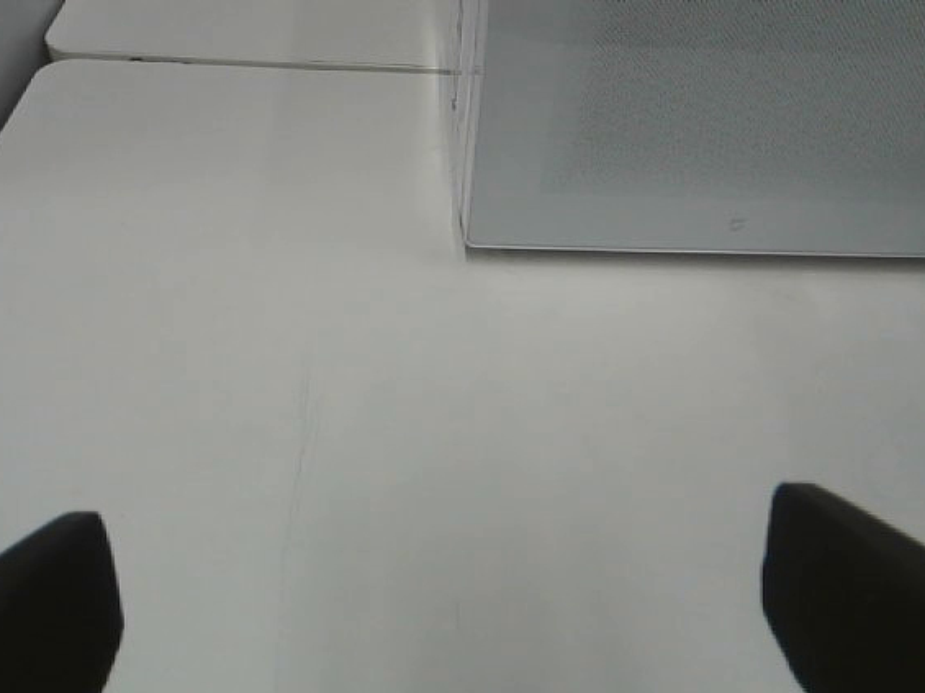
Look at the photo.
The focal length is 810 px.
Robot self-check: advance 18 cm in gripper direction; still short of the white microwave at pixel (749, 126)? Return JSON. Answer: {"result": true}
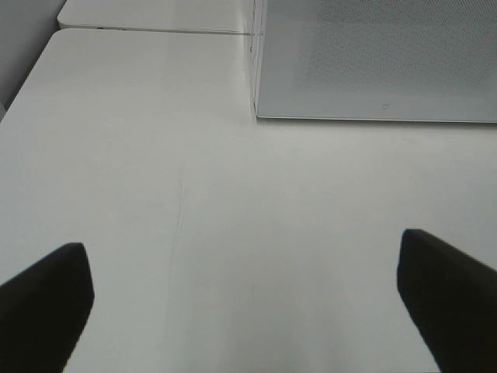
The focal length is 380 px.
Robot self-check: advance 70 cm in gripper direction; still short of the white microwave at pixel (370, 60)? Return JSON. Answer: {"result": false}
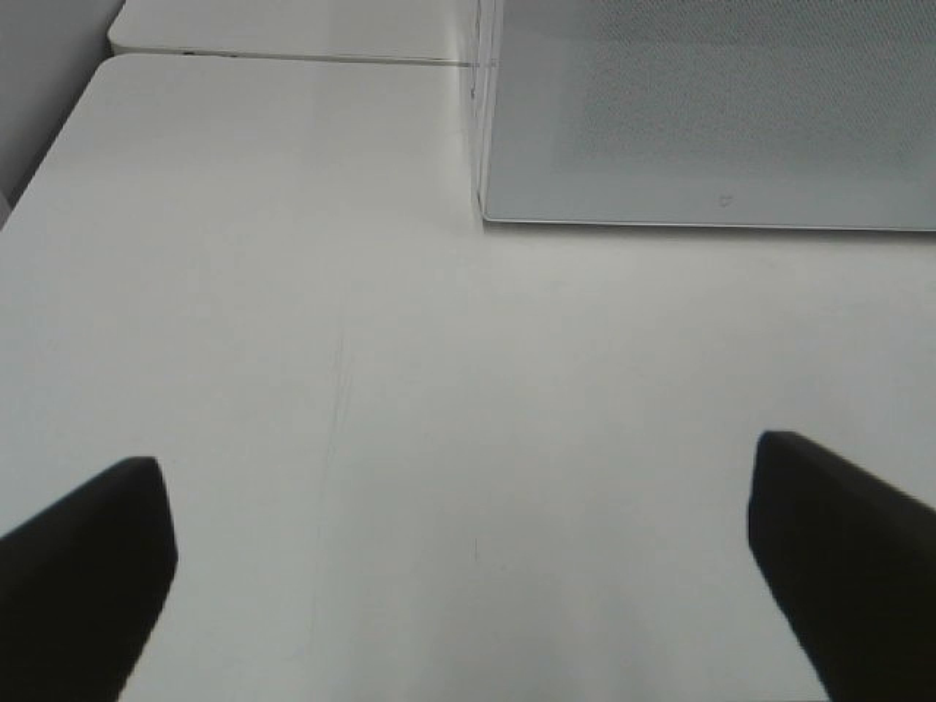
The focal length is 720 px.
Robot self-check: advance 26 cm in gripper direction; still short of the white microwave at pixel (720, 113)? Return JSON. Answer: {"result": true}
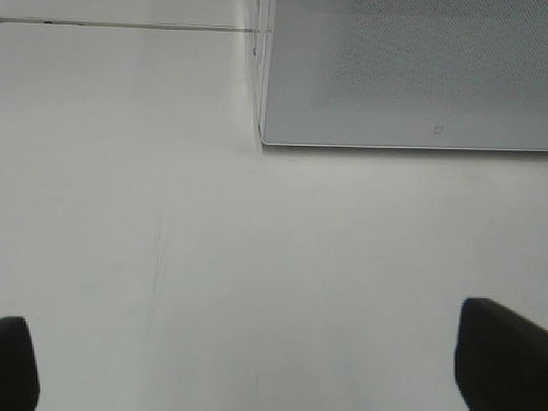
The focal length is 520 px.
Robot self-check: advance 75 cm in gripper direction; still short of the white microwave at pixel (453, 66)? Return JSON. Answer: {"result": false}
